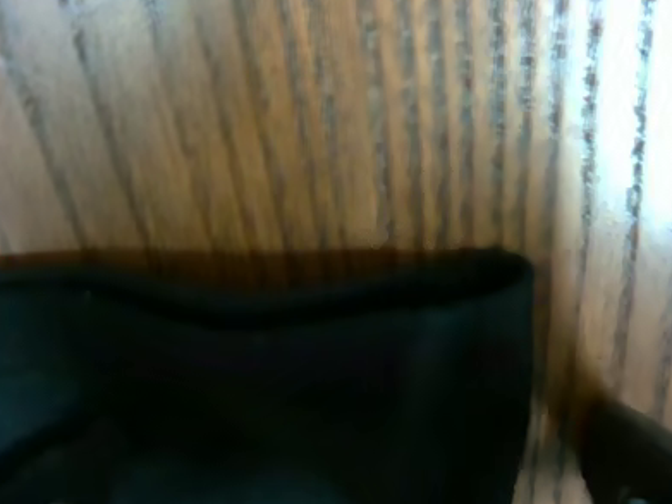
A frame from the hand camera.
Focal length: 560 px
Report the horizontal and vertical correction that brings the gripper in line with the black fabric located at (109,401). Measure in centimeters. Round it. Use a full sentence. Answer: Aligning the claw with the black fabric located at (109,401) in the gripper frame takes 4cm left and 1cm up.
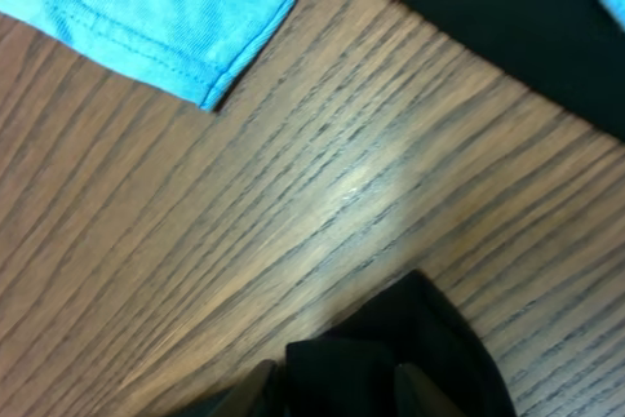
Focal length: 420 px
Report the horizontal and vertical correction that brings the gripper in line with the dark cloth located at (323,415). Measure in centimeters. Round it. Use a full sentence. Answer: Aligning the claw with the dark cloth located at (323,415) in the gripper frame takes 0cm left and 4cm down.
